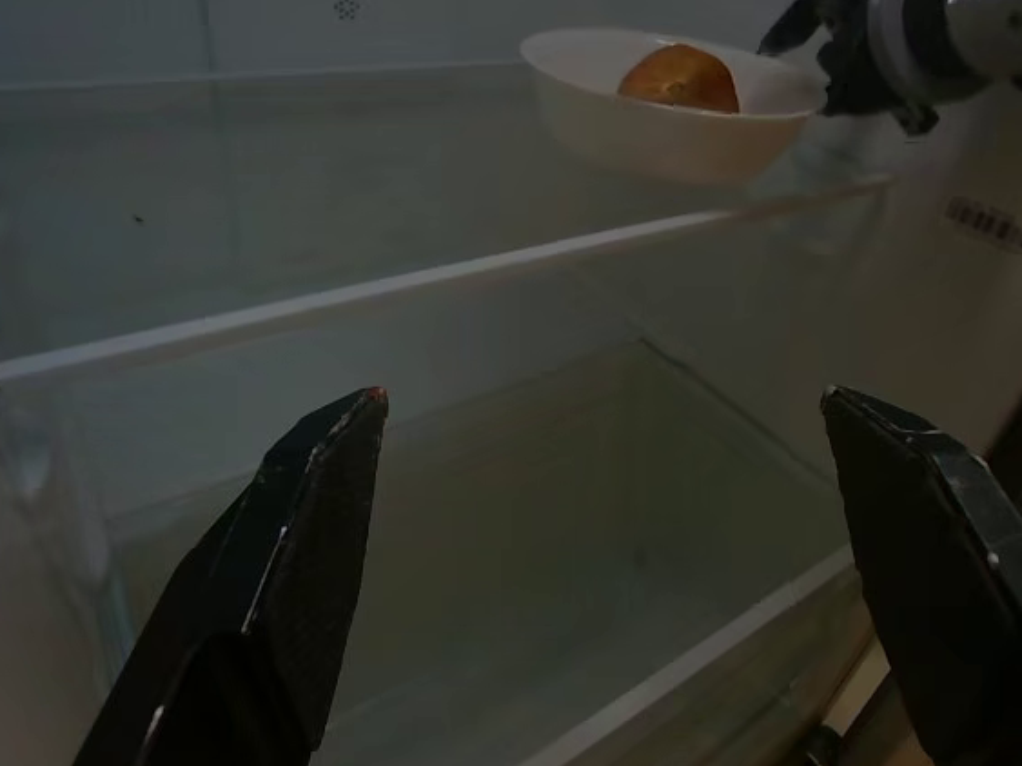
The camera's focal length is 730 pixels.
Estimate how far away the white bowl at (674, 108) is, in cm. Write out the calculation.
Real span ≈ 13.1 cm
Opposite edges: (536, 83), (799, 131)
Span in pixels = √((799 - 536)² + (131 - 83)²) = 267 px
Distance = focal length × real span / span in pixels = 730 × 13.1 / 267 = 35.8 cm
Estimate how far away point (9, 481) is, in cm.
21.3
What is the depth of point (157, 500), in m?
0.43
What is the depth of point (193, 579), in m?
0.07
